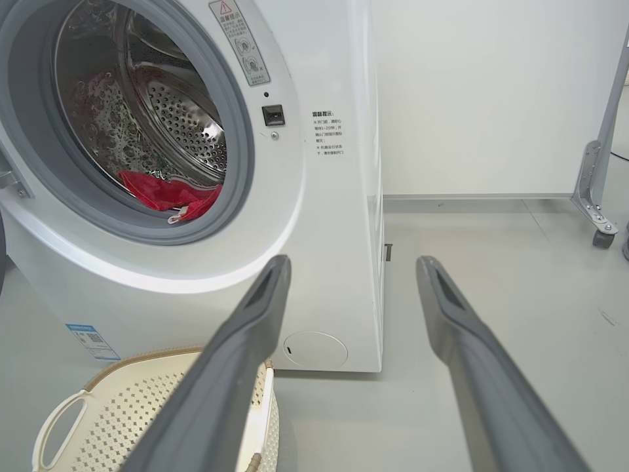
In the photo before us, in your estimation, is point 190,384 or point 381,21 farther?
point 381,21

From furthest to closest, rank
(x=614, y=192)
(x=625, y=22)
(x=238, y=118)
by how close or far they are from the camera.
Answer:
1. (x=614, y=192)
2. (x=625, y=22)
3. (x=238, y=118)

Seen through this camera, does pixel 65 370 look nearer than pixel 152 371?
No

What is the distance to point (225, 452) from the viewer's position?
0.194 ft

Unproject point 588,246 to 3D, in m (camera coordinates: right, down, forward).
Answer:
(0.690, 0.023, 0.745)

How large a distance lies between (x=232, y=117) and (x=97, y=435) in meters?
0.475

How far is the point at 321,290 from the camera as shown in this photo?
44.4cm

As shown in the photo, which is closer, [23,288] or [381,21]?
[381,21]

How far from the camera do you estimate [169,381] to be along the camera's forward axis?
0.513m

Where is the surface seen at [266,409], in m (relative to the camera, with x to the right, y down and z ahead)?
(-0.056, 0.203, 0.367)

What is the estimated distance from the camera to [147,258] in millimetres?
489

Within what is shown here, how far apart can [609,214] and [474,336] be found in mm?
1128

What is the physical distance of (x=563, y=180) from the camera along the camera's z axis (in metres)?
0.820

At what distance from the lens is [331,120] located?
327 mm

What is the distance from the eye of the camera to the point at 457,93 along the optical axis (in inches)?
30.43

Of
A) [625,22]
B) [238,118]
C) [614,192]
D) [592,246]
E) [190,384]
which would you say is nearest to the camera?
[190,384]

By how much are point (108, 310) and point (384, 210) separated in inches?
32.18

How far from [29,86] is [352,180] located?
0.416m

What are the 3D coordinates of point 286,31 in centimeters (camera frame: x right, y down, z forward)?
(-2.4, -18.3, 30.0)

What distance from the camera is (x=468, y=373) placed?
66 mm

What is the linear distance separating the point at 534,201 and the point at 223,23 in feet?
3.345

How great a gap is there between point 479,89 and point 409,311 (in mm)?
551

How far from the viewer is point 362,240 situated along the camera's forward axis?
1.280 feet
